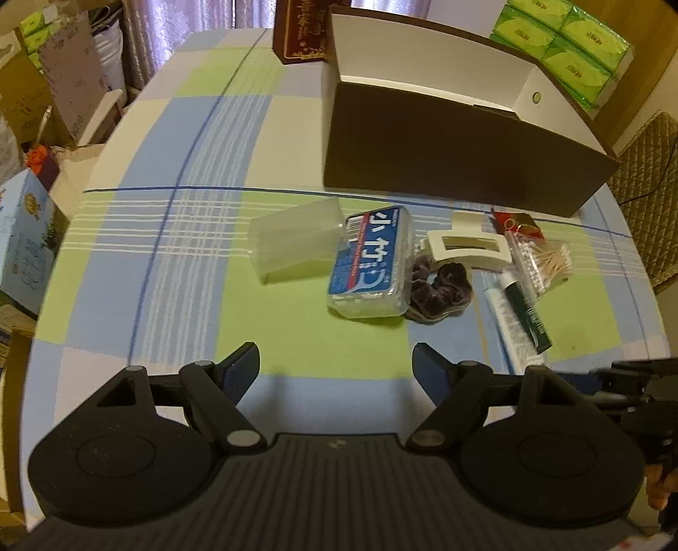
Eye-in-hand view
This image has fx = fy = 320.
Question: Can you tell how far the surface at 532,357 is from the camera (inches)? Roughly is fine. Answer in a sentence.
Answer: The camera is separated from the surface at 532,357 by 9 in.

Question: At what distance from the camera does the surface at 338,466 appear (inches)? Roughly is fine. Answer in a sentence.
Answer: Measured from the camera, the surface at 338,466 is 2 in away.

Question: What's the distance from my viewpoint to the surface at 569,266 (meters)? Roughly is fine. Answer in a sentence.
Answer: From where the picture was taken, the surface at 569,266 is about 0.28 m away.

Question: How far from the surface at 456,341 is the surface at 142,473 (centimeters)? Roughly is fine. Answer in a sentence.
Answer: The Euclidean distance from the surface at 142,473 to the surface at 456,341 measures 25 cm.

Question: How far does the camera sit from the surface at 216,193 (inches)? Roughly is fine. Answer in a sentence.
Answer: The estimated depth of the surface at 216,193 from the camera is 11 in.

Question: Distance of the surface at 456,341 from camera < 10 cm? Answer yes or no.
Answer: no

